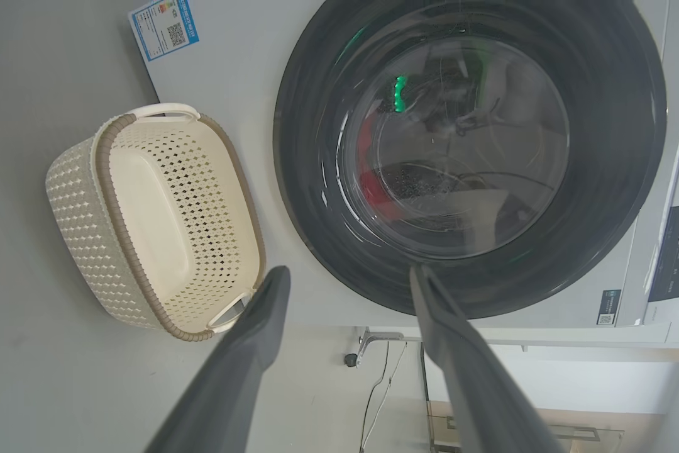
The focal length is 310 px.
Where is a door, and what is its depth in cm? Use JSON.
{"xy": [601, 187], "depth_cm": 36.1}
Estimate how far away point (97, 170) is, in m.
0.299
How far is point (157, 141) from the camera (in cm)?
41.8
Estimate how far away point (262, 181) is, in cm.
47.3
